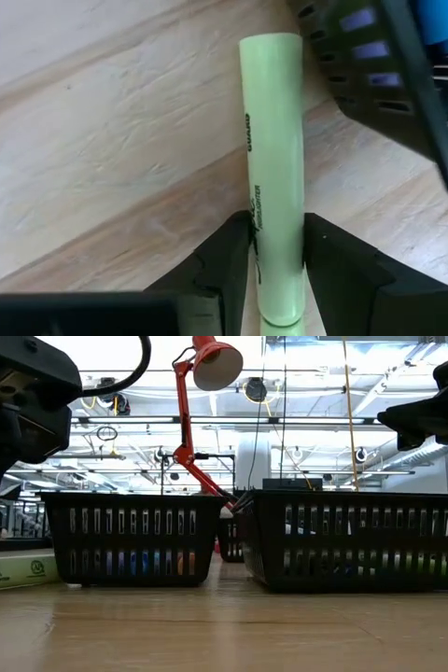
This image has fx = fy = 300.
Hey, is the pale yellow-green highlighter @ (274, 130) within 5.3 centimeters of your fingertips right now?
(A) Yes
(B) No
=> A
